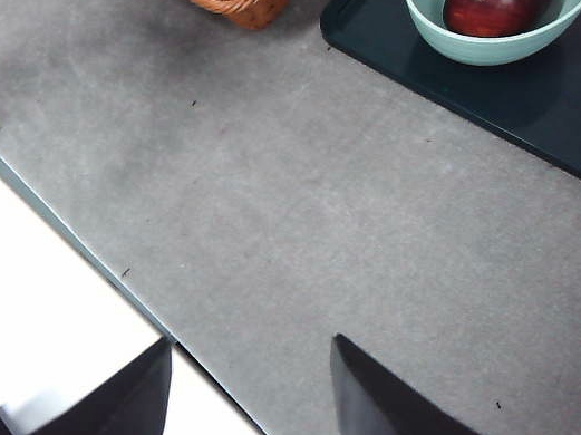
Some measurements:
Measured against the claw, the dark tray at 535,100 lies right.
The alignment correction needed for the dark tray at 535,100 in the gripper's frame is 20 cm to the right and 3 cm up.
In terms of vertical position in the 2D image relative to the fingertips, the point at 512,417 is further down.
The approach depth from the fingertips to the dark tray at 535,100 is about 25 cm.
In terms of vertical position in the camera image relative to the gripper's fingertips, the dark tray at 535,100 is further up.
